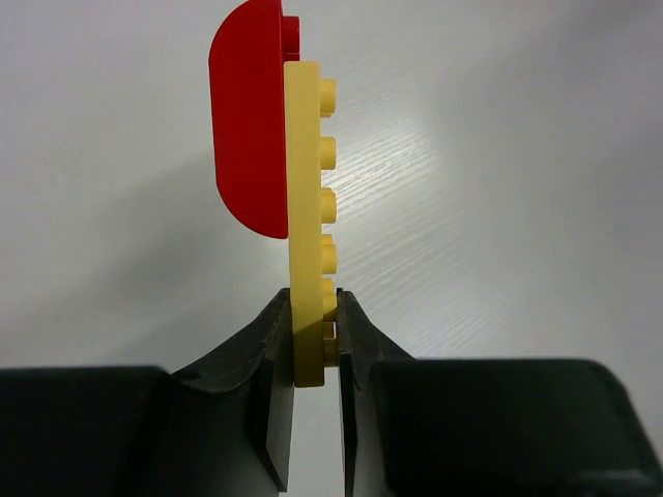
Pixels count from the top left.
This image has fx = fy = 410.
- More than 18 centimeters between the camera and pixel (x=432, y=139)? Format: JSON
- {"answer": true}
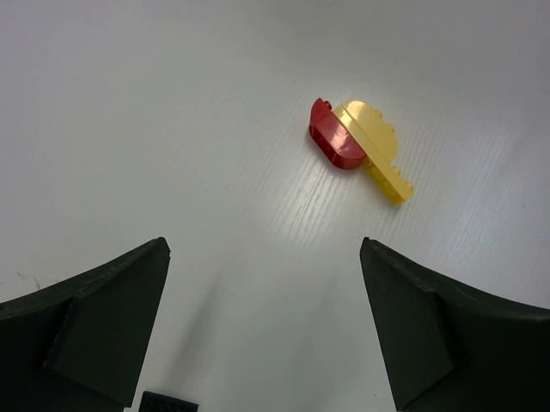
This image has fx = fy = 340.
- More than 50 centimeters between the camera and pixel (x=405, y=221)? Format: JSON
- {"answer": false}
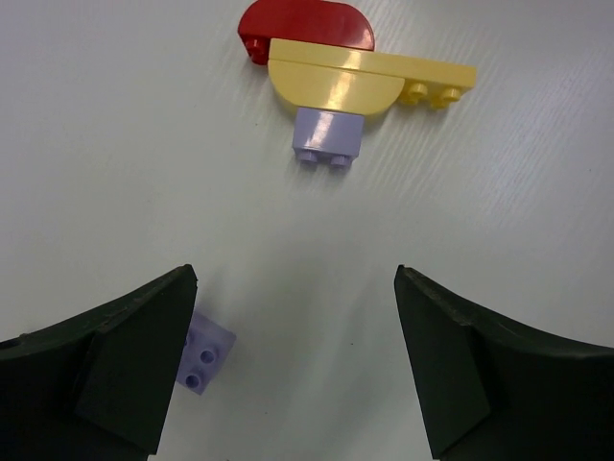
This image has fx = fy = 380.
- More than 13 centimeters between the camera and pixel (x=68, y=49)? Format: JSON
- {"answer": true}
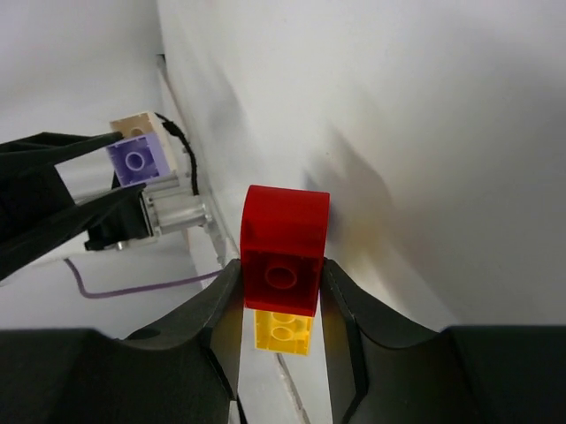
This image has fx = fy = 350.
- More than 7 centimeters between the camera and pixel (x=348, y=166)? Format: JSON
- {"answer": true}
